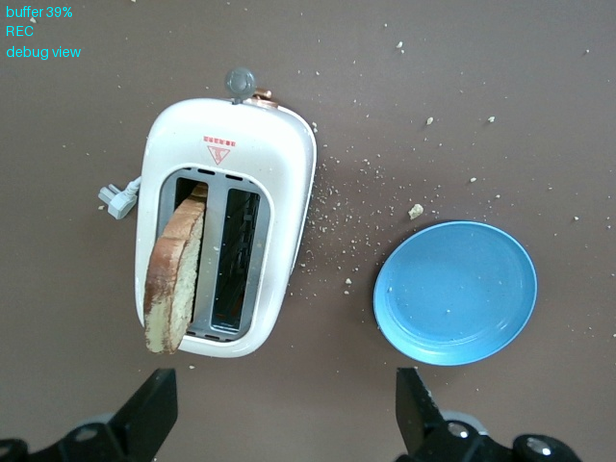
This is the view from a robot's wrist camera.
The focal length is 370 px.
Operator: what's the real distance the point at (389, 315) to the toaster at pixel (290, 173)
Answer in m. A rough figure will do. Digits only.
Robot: 0.28
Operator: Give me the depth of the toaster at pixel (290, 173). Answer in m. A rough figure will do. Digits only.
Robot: 0.28
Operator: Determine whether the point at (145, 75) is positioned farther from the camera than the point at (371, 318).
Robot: No.
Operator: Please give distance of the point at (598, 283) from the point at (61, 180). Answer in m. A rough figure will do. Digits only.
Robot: 0.68
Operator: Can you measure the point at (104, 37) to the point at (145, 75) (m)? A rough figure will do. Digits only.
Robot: 0.06
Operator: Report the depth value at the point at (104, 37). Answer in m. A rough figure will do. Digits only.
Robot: 0.40
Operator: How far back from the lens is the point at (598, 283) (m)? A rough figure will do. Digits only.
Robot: 0.47
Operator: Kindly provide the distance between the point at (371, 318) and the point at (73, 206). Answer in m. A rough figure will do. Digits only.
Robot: 0.41
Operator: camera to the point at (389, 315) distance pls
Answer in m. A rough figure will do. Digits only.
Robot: 0.48
